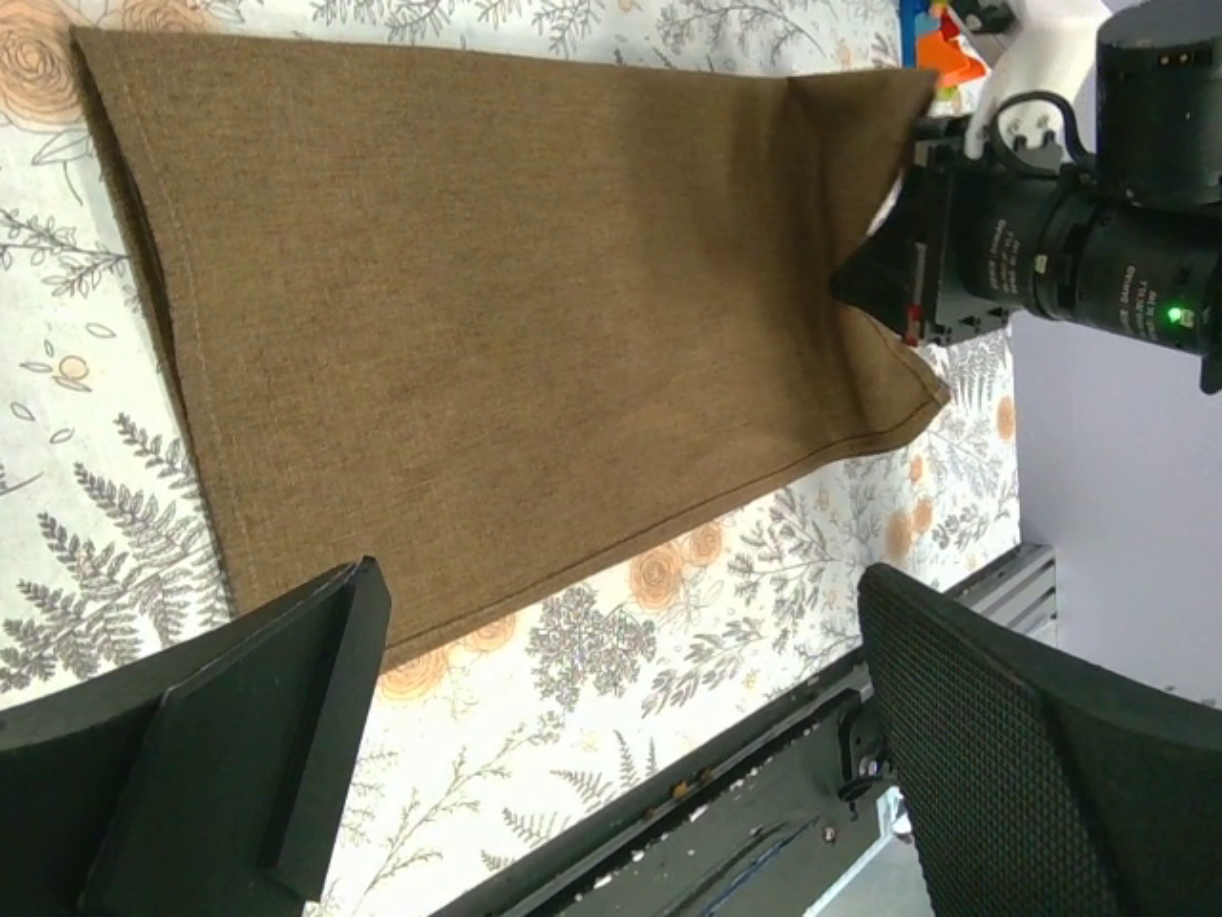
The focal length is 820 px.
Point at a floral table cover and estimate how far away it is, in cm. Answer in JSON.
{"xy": [20, 568], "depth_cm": 24.5}
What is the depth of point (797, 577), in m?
0.527
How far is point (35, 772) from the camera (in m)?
0.062
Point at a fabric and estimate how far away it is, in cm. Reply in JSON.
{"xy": [537, 358], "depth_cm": 37.6}
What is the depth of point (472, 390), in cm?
35.2
